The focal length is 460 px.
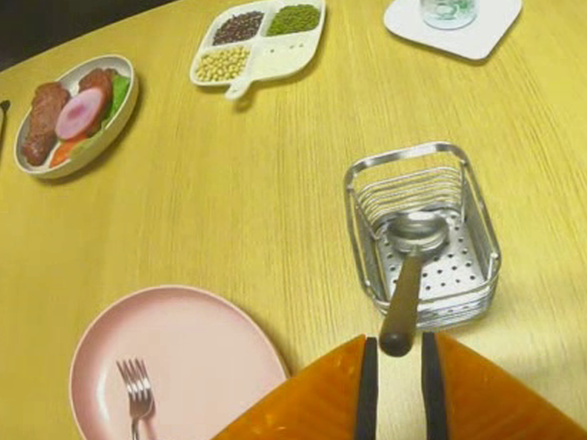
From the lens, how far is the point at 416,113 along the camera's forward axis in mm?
394

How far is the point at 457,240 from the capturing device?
0.303 metres

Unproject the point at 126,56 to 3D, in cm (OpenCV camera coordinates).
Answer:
(-25.9, -25.7, 60.7)

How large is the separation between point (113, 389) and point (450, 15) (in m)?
0.517

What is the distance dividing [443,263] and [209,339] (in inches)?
7.21

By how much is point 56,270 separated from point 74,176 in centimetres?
13.4

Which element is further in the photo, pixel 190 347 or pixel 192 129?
pixel 192 129

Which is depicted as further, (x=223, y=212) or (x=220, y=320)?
(x=223, y=212)

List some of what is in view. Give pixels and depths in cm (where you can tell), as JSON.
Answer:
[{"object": "pink plate", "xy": [189, 353], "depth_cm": 33.7}, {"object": "wire cutlery holder", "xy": [454, 279]}]

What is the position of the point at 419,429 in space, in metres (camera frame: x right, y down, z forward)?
(0.070, 0.160, 0.263)

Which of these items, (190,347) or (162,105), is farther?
(162,105)

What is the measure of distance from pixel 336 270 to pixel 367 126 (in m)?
0.157

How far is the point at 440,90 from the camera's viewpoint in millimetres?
397

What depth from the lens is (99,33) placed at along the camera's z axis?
686mm

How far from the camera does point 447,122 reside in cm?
37.8

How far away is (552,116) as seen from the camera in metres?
0.342

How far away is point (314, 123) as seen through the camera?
42.6 cm

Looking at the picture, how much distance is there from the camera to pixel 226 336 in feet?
1.086
